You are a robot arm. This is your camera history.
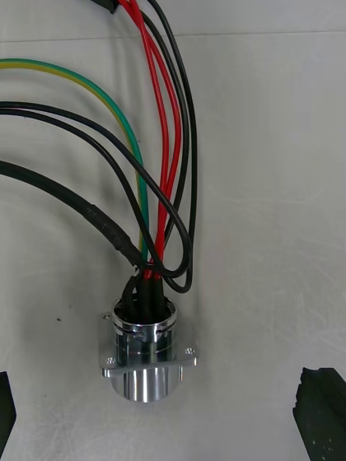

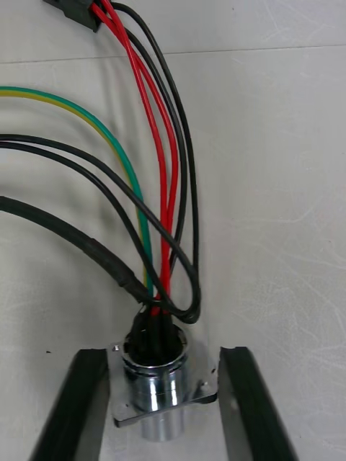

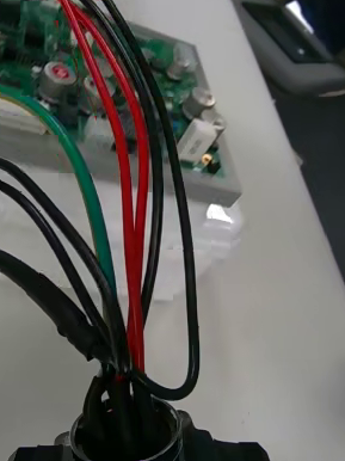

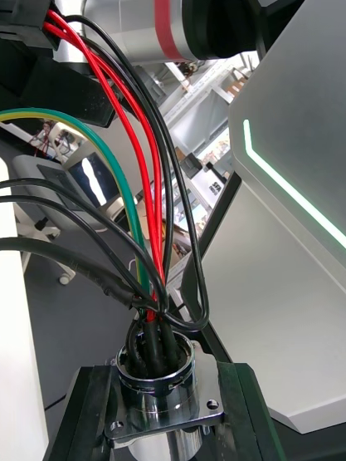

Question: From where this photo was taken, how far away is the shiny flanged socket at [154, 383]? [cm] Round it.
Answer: around 9 cm

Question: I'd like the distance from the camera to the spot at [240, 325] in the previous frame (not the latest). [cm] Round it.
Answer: around 42 cm

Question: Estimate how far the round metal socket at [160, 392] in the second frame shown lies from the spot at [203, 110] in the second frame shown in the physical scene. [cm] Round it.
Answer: around 10 cm

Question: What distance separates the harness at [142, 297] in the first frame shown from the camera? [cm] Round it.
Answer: around 10 cm

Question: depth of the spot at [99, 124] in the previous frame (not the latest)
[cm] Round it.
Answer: around 26 cm

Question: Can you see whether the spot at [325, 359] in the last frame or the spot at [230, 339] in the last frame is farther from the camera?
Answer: the spot at [230, 339] in the last frame

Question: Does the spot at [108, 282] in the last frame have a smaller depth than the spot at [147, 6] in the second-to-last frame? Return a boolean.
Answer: true

